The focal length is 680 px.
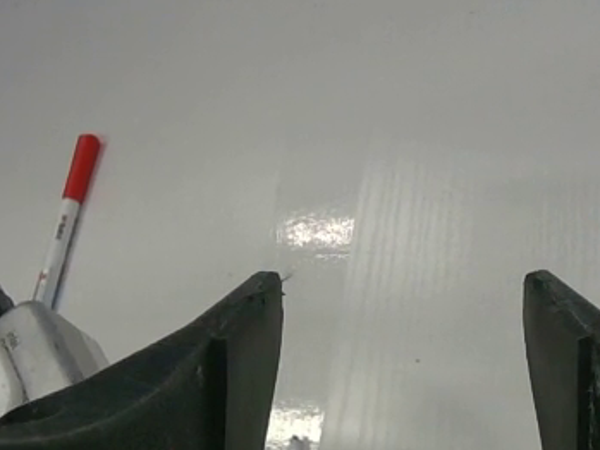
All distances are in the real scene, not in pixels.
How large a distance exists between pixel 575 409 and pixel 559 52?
247 mm

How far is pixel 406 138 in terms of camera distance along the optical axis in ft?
1.081

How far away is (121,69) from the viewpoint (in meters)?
0.452

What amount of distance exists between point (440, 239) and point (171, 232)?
0.156m

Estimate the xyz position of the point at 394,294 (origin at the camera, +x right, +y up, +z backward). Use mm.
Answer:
(43, -32, -305)

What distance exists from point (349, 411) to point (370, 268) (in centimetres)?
6.5

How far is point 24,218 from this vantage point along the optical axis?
44.5 cm

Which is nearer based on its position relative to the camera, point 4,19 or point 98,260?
point 98,260

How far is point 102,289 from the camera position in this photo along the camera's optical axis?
0.393 m

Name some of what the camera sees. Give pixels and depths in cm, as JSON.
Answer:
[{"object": "red cap", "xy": [83, 152], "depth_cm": 42.7}]

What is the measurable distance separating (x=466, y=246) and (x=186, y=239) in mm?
156

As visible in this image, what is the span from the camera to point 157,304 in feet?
1.215

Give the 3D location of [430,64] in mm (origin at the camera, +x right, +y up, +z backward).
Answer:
(66, 82, -337)

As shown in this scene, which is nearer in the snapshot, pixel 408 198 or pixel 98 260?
pixel 408 198

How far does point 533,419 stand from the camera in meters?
0.257

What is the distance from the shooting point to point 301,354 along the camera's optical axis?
0.318 metres

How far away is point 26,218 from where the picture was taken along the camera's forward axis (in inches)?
17.50

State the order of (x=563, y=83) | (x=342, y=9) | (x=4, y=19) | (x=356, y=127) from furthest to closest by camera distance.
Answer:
(x=4, y=19), (x=342, y=9), (x=356, y=127), (x=563, y=83)
